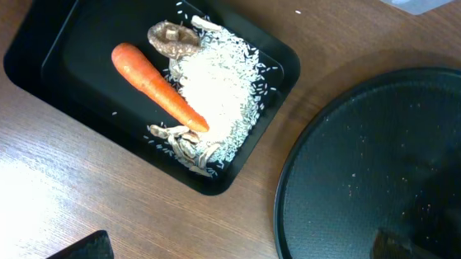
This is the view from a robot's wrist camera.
Measure longest side of the carrot at (134, 66). Give it in millimetres.
127
How wide must the gripper open to fit around the carrot at (134, 66) in millimetres?
27
What's the spatial distance between the small black tray at (57, 63) and the carrot at (134, 66) in millimetres?
103
